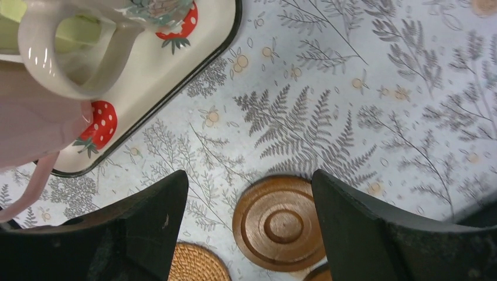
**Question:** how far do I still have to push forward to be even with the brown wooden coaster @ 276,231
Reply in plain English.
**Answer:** Looks like 1.9 cm.

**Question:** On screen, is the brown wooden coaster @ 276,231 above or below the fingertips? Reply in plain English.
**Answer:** The brown wooden coaster @ 276,231 appears below the fingertips in the picture.

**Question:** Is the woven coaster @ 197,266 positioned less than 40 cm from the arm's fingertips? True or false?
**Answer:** true

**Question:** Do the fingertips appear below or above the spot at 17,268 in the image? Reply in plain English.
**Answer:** The fingertips appear above the spot at 17,268 in the image.

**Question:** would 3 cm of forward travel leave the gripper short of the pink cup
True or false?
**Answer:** true

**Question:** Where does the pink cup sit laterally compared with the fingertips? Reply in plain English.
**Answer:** Roughly 15.5 cm left.

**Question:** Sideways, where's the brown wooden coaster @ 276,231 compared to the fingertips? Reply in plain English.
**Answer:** It comes to 2.9 cm right.

